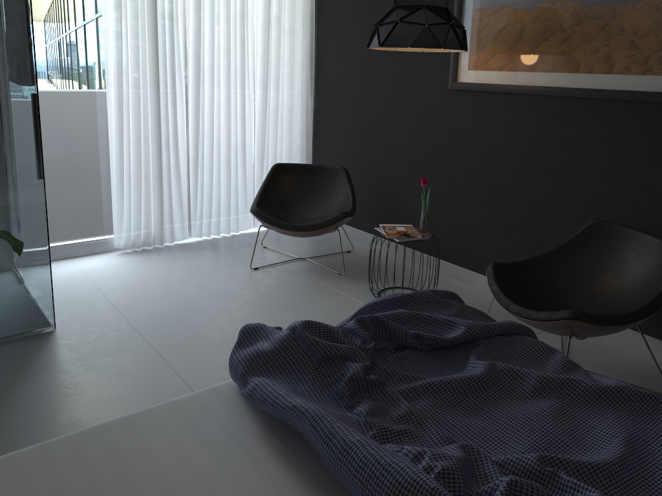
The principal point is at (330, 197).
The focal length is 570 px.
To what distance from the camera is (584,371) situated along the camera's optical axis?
1768 mm

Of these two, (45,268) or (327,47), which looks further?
(327,47)

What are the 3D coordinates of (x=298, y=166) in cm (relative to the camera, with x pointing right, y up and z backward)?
(-26, 24, -462)

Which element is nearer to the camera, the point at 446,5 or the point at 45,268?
the point at 45,268

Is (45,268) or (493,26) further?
(493,26)

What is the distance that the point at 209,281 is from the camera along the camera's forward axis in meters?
3.89

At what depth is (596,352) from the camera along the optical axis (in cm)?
307

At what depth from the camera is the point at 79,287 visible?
12.2ft

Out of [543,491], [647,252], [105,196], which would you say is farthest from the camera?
[105,196]

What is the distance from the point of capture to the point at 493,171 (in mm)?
3747

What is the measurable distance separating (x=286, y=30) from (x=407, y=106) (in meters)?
1.39

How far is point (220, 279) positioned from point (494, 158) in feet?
6.61

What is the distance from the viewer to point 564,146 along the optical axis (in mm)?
3331

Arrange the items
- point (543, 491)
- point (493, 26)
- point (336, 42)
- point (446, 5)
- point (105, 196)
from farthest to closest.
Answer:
1. point (336, 42)
2. point (105, 196)
3. point (493, 26)
4. point (446, 5)
5. point (543, 491)

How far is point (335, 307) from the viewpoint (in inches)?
139

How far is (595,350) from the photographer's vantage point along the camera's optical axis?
310cm

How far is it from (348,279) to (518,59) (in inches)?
72.2

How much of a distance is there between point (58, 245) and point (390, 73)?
2.80 m

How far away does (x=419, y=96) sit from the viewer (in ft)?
13.8

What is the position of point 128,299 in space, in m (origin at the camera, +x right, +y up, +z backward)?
(-1.26, -0.64, -3.55)

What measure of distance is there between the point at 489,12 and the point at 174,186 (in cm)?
269

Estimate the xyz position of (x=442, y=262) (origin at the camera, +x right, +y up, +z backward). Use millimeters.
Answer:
(815, -479, -4175)

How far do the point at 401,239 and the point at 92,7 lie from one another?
2737mm
